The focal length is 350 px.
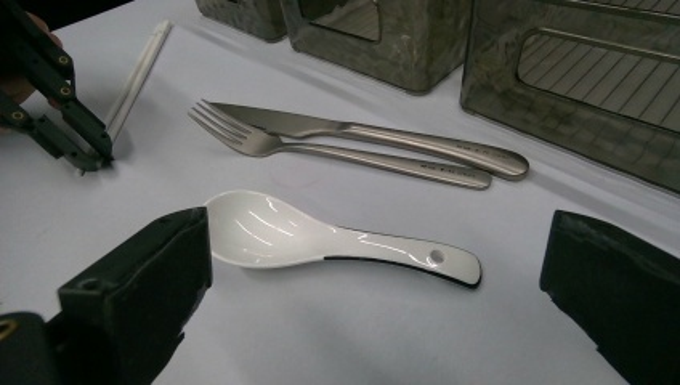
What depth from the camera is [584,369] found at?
0.123 meters

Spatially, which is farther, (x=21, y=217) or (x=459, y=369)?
(x=21, y=217)

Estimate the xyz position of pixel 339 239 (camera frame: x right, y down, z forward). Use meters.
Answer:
(0.000, 0.023, 0.170)

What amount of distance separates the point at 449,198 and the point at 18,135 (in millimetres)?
357

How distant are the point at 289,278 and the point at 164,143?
0.159m

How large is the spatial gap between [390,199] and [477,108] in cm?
8.7

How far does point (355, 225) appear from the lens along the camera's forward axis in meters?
0.182

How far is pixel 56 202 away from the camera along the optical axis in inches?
9.13

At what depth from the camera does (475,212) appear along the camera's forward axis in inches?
6.86

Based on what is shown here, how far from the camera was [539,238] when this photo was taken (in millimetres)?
160

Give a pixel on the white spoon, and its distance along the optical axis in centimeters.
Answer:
(321, 236), 17.4 centimeters

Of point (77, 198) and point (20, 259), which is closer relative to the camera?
point (20, 259)

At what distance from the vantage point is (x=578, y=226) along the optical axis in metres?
0.073

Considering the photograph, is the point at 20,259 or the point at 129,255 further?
the point at 20,259

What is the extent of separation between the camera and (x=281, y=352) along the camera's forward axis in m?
0.144

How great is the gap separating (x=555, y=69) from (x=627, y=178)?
10.3 centimetres

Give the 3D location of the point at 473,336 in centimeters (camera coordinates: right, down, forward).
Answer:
(5.3, 5.6, 13.6)

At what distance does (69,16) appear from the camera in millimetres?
494
